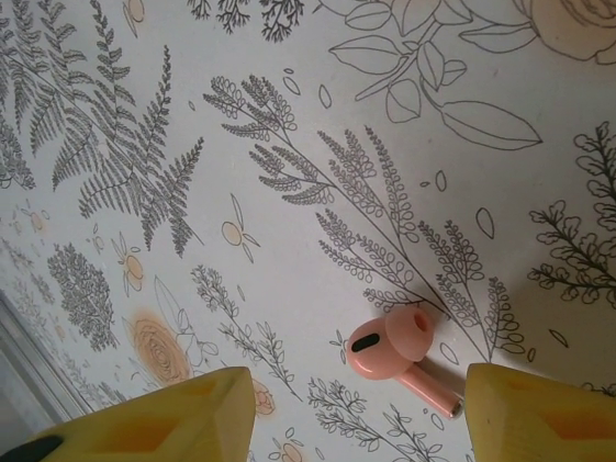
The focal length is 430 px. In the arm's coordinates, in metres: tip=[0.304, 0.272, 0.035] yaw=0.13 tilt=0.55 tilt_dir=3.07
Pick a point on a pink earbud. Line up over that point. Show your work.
Pink earbud: pixel (384, 350)
Spot straight below the gripper: (383, 357)
Offset right in the image ≈ 0.000 m
Offset up in the image ≈ 0.001 m
Image right, in the arm's axes = (cos(yaw), sin(yaw)) = (cos(0.13), sin(0.13)) = (0.992, 0.130)
Image up, in the arm's axes = (-sin(yaw), cos(yaw)) = (-0.130, 0.992)
Move = offset right × image right + offset up × image up = 0.000 × (0.992, 0.130) + 0.001 × (-0.130, 0.992) = (0.000, 0.001) m
Target = tip + move = (0.304, 0.272) + (0.000, 0.001) = (0.304, 0.273) m
Length of the move = √(0.000² + 0.001²) = 0.001 m
Lined up already (within 0.02 m)? 0.001 < 0.02, so yes
